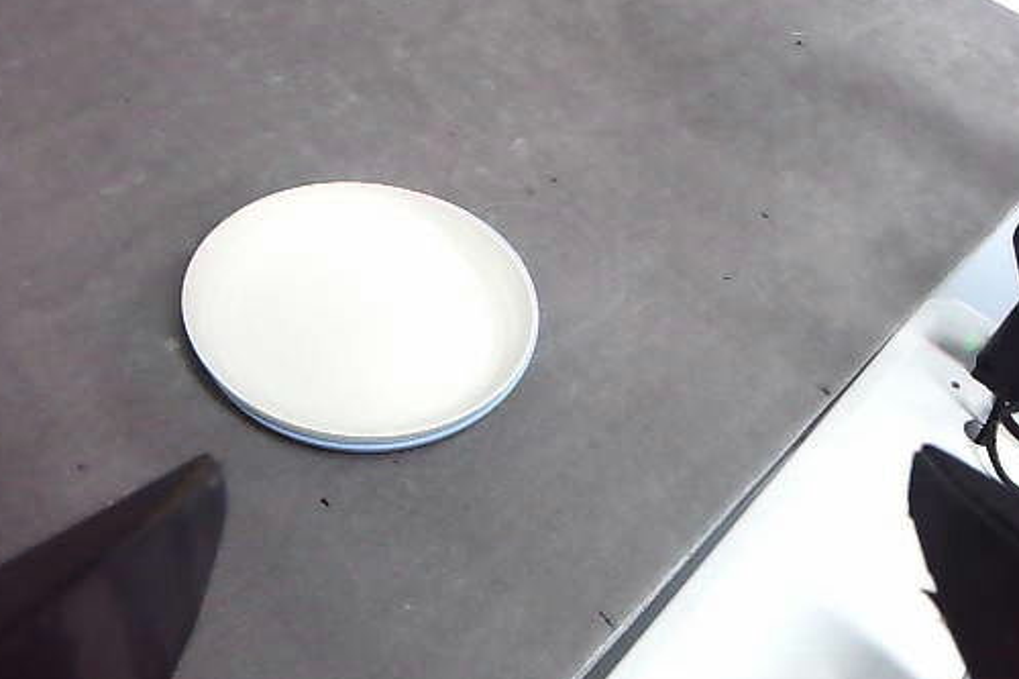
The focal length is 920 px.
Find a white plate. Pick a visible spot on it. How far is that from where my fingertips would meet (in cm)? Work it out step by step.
Where the fingertips would meet: pixel (579, 476), depth ~ 12.3 cm
White plate: pixel (363, 315), depth ~ 57.4 cm
Ahead = object depth - fingertip depth = 57.4 - 12.3 = 45.1 cm
Right of the fingertips ~ -13.0 cm
Down from the fingertips ~ 0.8 cm
Straight-line distance = sqrt(ahead**2 + right**2 + down**2) = sqrt(45.1**2 + (-13.0)**2 + 0.8**2) = 46.9 cm
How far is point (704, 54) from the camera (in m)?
0.853
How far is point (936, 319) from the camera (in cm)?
67.4
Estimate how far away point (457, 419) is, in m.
0.520
